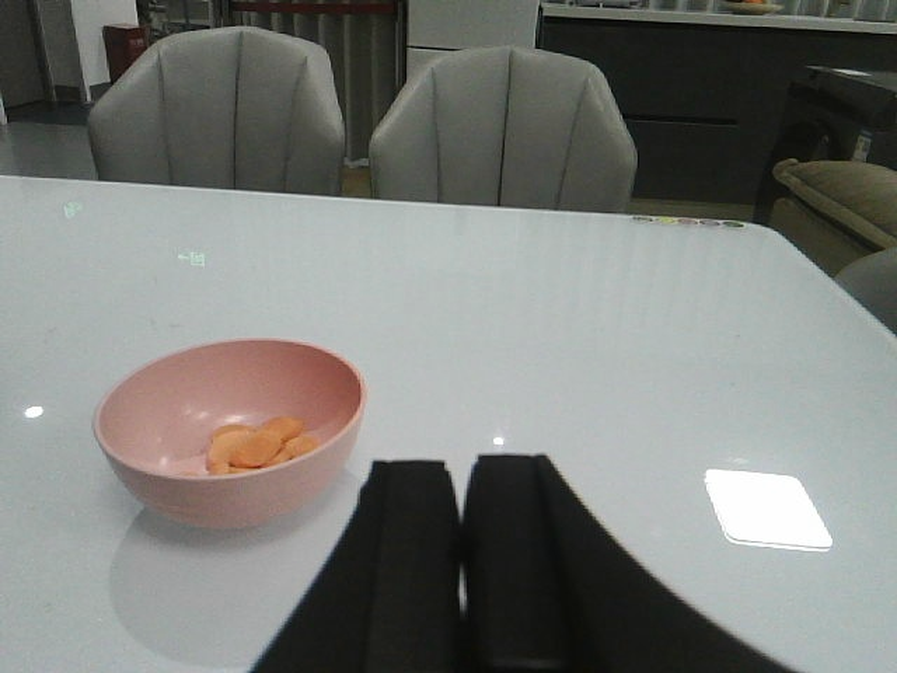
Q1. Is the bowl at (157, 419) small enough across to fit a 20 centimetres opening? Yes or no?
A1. yes

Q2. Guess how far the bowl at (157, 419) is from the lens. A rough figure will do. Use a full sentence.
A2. The z-distance from the camera to the bowl at (157, 419) is 37 centimetres.

